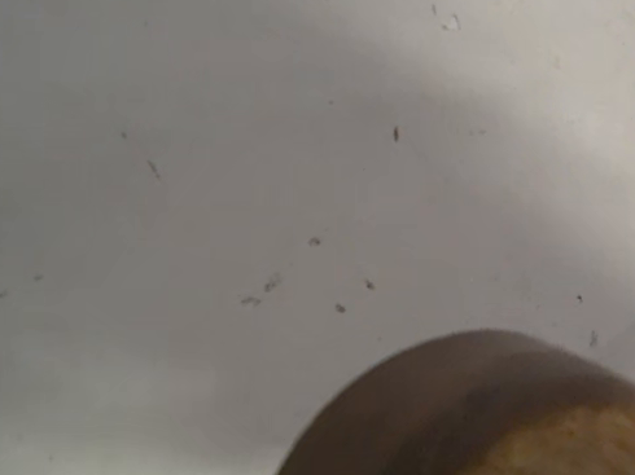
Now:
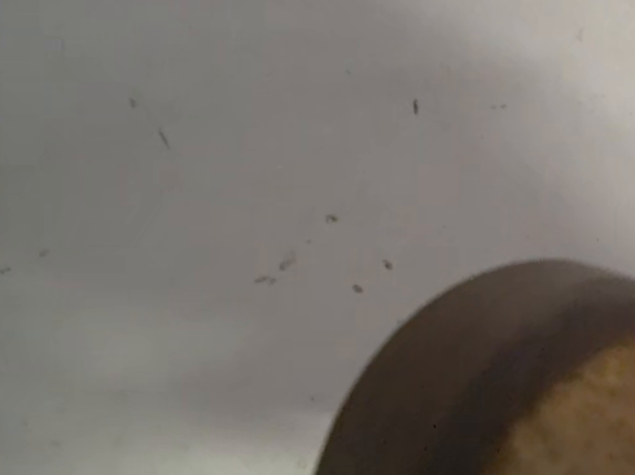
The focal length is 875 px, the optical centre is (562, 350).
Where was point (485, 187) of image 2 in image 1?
[464, 209]
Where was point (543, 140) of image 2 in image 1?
[521, 164]
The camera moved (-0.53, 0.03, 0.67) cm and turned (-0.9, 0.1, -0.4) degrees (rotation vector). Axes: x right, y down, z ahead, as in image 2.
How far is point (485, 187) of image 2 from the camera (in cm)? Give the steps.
Match in image 1: (464, 209)
Lens distortion: small, but non-square pixels can throw off triangulation
Depth ≈ 17.3 cm
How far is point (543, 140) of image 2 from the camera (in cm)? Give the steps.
Match in image 1: (521, 164)
Lens distortion: small, but non-square pixels can throw off triangulation
Depth ≈ 18.3 cm
